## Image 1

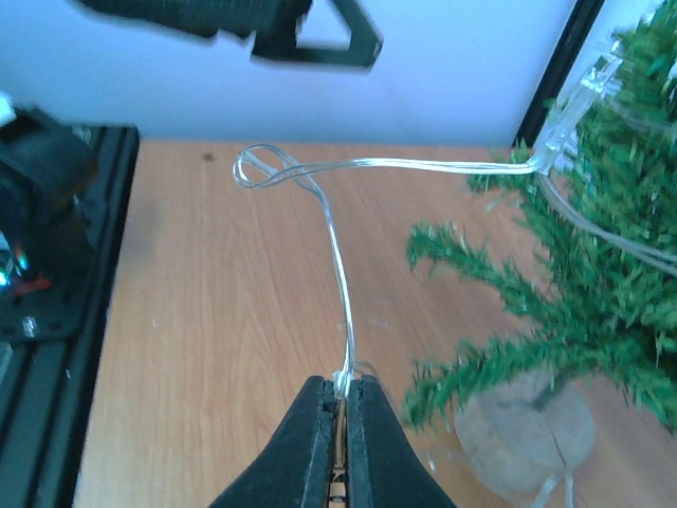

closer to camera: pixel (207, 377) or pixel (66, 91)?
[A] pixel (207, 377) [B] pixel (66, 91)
[A] pixel (207, 377)
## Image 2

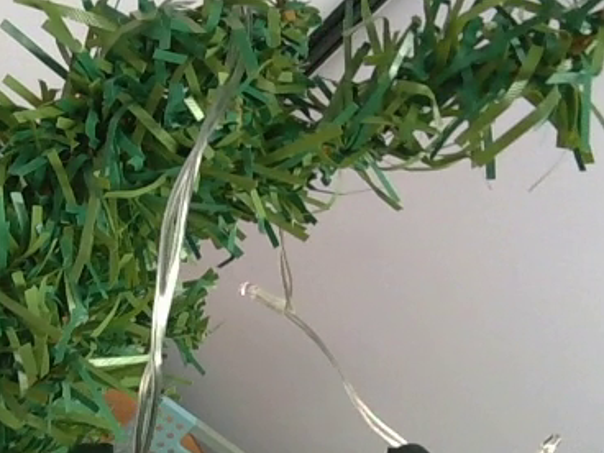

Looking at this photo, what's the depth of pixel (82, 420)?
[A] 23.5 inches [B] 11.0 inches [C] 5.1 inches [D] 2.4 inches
[C] 5.1 inches
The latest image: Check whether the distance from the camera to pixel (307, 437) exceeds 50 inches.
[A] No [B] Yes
[A] No
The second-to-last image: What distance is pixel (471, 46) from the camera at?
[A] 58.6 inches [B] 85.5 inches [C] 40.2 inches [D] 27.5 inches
[D] 27.5 inches
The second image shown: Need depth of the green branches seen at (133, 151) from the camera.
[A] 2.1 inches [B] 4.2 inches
[B] 4.2 inches
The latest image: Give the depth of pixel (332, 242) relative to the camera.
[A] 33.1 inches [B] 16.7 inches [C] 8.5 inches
[A] 33.1 inches
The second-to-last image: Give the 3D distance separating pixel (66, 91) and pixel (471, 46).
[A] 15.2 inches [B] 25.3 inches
[B] 25.3 inches
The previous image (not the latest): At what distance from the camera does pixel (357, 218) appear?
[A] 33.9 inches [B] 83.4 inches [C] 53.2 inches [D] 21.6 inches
[D] 21.6 inches
